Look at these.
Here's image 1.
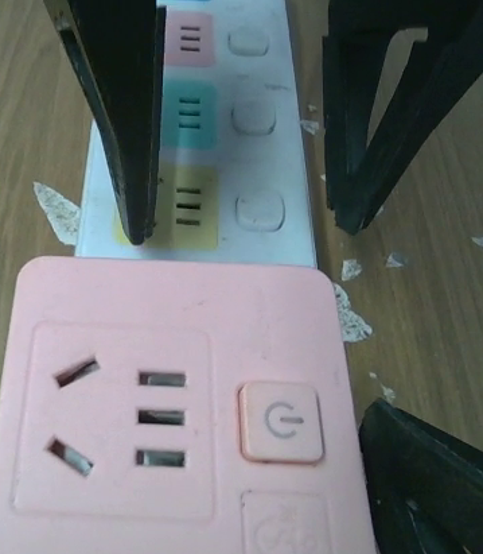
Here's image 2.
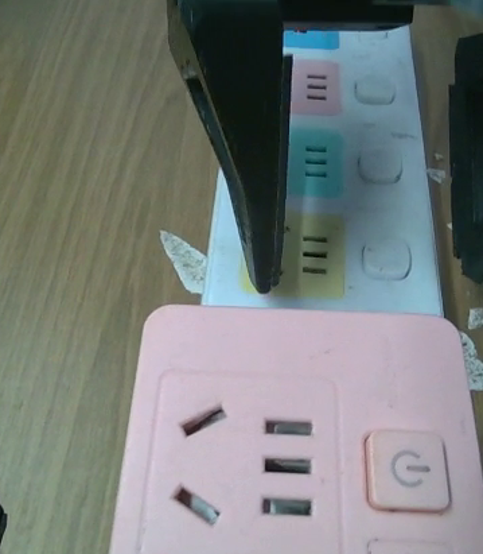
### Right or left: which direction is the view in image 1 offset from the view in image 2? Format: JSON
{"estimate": "right"}

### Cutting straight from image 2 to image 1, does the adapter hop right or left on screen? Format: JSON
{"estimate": "left"}

